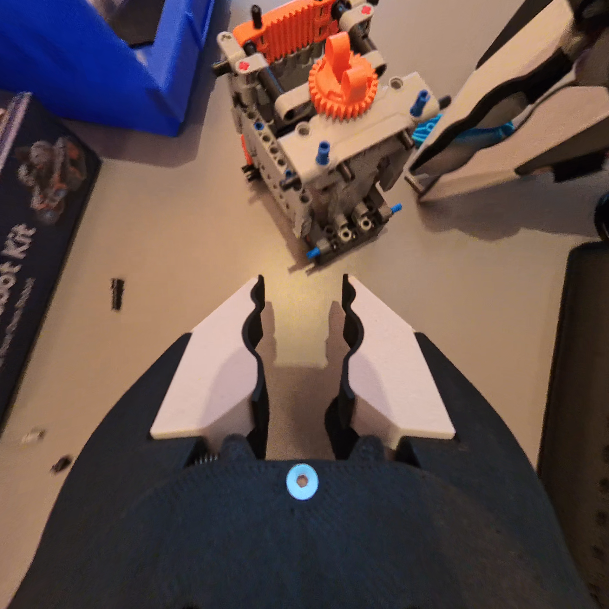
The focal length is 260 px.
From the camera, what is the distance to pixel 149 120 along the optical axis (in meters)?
0.193

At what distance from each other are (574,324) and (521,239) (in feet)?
0.248

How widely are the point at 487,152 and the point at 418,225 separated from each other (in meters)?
0.062

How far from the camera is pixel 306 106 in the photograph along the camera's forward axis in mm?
116

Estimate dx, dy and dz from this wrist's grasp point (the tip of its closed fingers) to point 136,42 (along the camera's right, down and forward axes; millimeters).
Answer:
(-142, -207, 65)

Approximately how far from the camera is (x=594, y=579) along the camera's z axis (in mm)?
163

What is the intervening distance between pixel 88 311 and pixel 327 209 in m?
0.192

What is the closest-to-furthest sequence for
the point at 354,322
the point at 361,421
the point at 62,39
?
the point at 361,421 → the point at 354,322 → the point at 62,39

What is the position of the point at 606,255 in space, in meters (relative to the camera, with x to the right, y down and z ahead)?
(0.230, -0.037, 0.194)

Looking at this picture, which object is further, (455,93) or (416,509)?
(455,93)

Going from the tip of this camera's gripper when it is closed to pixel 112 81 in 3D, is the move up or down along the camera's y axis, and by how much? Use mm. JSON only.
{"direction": "up", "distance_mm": 123}

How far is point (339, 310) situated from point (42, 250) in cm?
21.4

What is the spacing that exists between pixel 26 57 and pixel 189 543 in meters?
0.257

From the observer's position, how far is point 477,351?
199mm

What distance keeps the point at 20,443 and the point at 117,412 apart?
0.204m

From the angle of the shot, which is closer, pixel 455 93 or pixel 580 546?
pixel 580 546

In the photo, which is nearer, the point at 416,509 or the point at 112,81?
the point at 416,509

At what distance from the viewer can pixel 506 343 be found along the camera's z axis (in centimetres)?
20.1

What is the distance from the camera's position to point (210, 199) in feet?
0.678

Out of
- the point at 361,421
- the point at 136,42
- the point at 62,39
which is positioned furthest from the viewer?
the point at 136,42

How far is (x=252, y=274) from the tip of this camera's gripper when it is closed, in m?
0.065

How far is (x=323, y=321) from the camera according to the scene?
19.9 centimetres

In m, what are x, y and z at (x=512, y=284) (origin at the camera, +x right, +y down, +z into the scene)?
(0.168, -0.016, 0.207)

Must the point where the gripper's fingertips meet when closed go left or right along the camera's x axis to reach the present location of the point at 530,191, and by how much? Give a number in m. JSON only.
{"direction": "right", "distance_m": 0.191}

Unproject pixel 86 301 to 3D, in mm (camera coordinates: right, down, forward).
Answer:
(-165, -2, 194)

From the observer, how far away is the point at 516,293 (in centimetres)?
20.6

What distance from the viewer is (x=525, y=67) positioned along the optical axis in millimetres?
141
